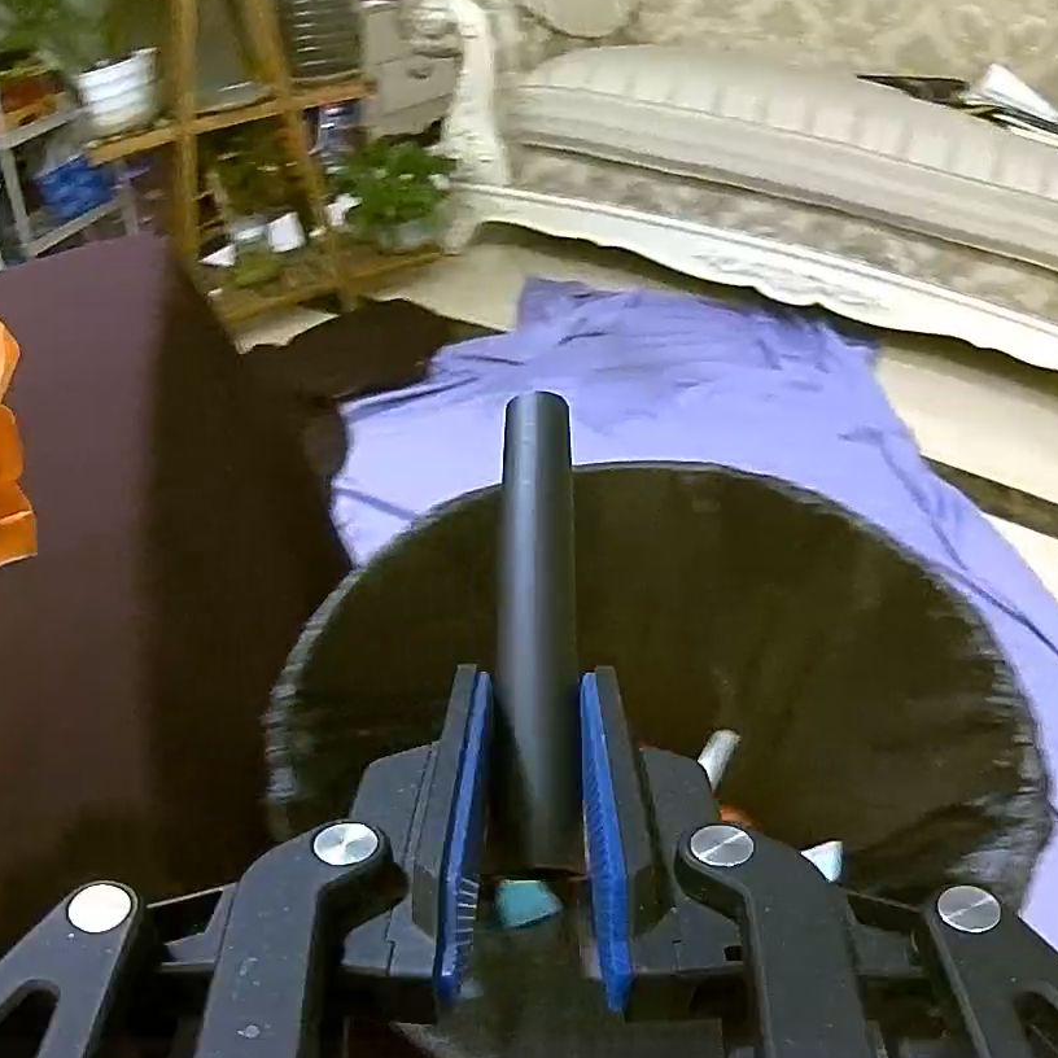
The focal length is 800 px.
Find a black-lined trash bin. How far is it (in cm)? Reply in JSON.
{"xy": [796, 542], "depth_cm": 34.1}
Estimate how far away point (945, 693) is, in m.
0.286
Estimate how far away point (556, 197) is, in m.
1.623
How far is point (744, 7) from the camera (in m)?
1.691
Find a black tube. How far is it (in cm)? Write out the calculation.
Position in the image: (537, 594)
Endpoints: (496, 632), (575, 631)
Size in the image = sqrt((575 - 496)^2 + (632 - 631)^2) = 79 px
Real size ≈ 1.3 cm
Depth = focal length * real size / size in the image = 800 * 1.3 / 79 = 13.2 cm
